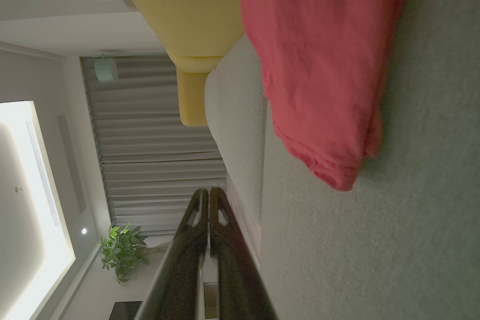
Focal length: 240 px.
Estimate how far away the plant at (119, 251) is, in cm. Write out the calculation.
True span ~ 67.5 cm
Edge pixels: (103, 267), (140, 234)
Apparent span = sqrt((140 - 103)**2 + (267 - 234)**2) = 50 px
Distance from the camera = focal length * true span / apparent span = 240 * 67.5 / 50 = 324.0 cm
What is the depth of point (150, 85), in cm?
352.5
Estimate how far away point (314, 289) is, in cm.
23.0
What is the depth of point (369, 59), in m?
0.125
